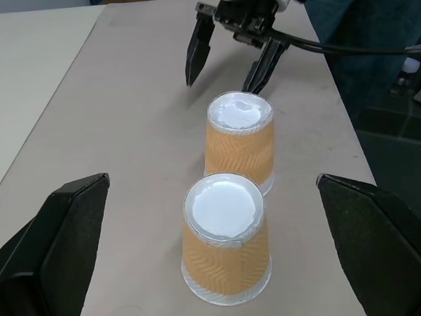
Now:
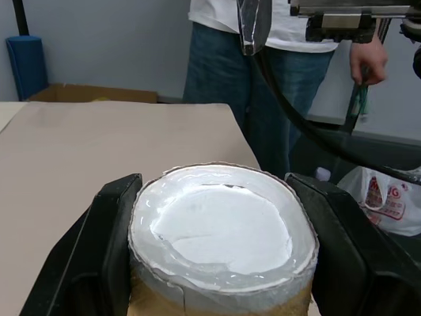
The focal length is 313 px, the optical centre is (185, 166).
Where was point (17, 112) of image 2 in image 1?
[98, 14]
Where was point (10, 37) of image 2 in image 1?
out of view
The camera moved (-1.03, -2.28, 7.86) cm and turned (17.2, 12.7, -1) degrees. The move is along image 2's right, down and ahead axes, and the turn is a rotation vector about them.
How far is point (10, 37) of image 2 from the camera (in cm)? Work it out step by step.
Same point in image 1: out of view, so can't triangulate
Estimated depth ≈ 110.6 cm
